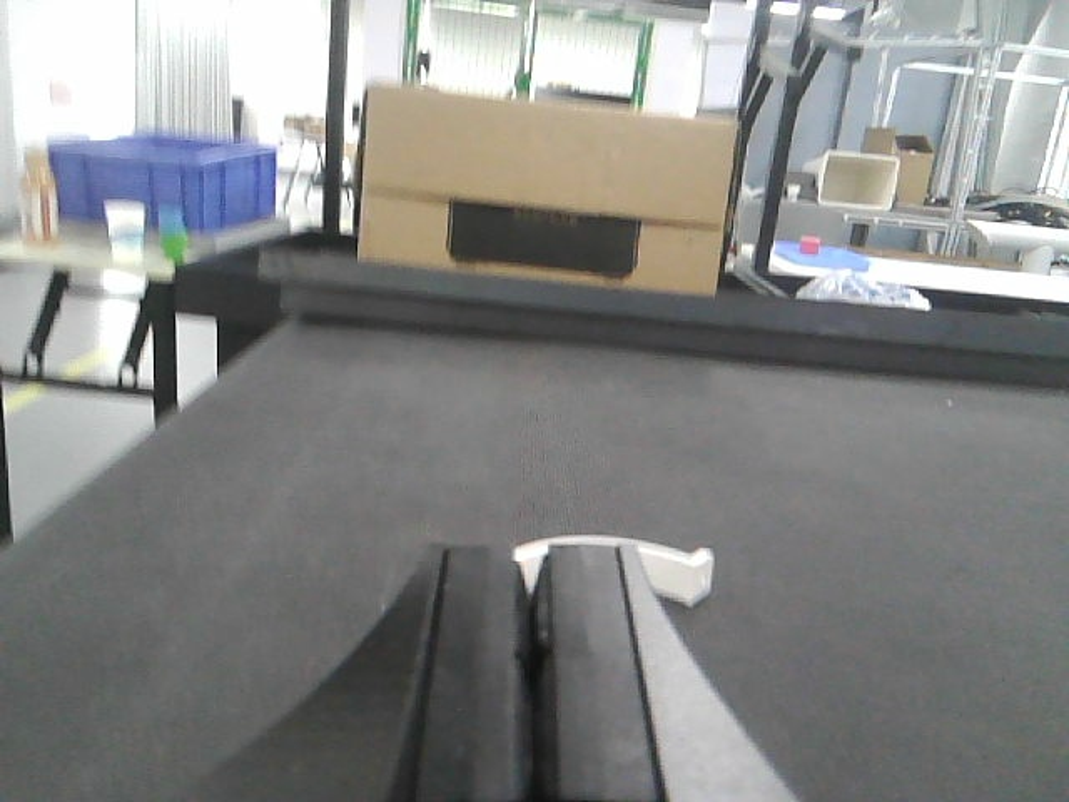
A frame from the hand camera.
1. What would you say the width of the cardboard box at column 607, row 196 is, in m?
0.22
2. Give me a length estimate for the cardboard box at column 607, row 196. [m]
0.46
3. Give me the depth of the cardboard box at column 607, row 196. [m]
1.03
